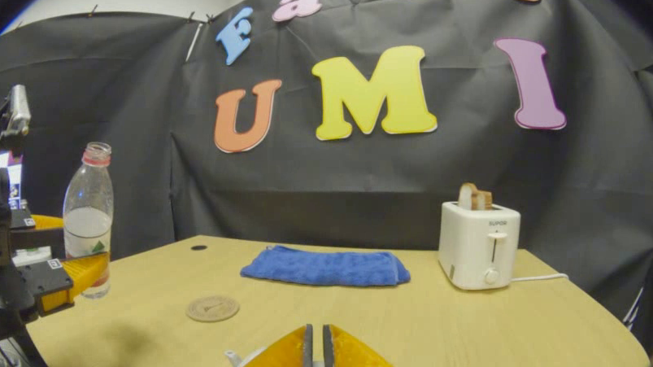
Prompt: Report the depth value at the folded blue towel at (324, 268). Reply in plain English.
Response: Relative to the camera, the folded blue towel at (324, 268) sits at a depth of 0.543 m.

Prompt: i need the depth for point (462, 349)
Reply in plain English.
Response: Along the camera's viewing axis, point (462, 349) is 0.239 m out.

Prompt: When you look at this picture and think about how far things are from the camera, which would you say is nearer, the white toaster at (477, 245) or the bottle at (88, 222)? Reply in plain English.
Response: Of the white toaster at (477, 245) and the bottle at (88, 222), the one in front from the camera's view is the bottle.

